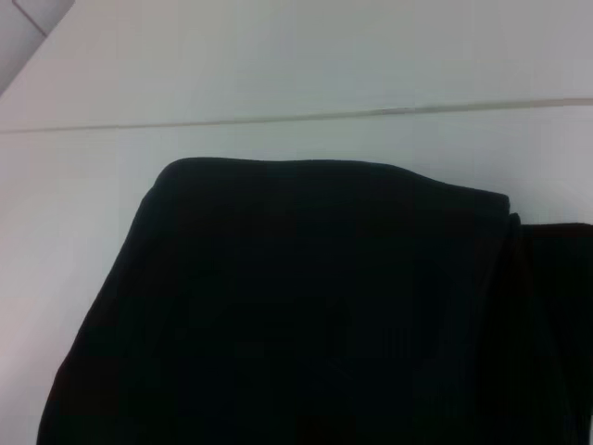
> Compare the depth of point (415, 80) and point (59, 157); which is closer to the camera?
point (415, 80)
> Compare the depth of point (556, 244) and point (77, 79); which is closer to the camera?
point (556, 244)
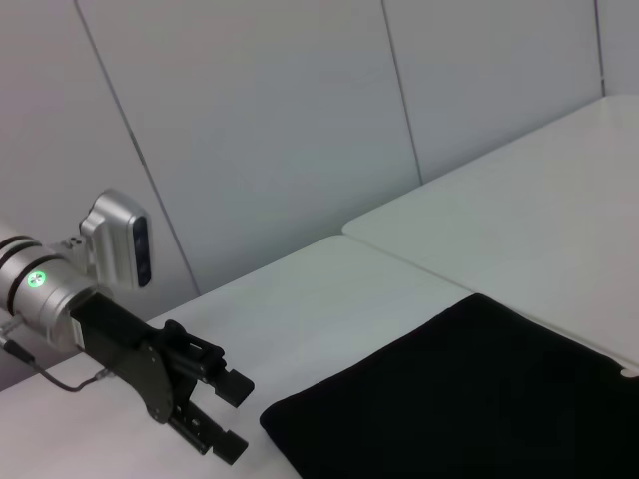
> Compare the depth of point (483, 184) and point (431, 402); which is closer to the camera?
point (431, 402)
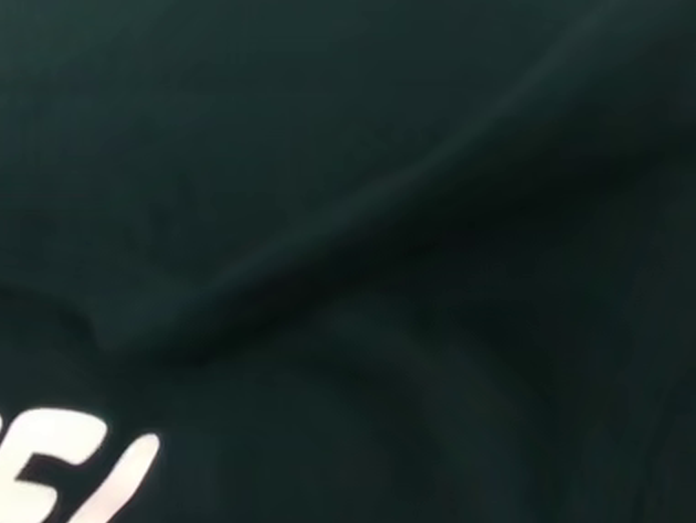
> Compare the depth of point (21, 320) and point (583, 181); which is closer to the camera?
point (583, 181)
